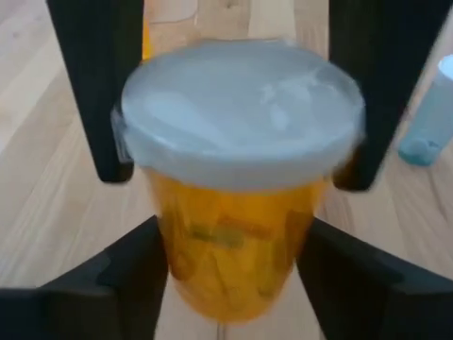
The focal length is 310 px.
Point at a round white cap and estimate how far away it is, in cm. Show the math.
Pixel: (243, 109)
Edge pixels: (123, 116), (362, 116)
Span in pixels = 362 − 123 = 239 px
Real span ≈ 4.5 cm
Distance = focal length × real span ÷ span in pixels = 310 × 4.5 ÷ 239 = 5.8 cm
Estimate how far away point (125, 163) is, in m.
0.072
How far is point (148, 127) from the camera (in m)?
0.054
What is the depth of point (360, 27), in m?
0.064
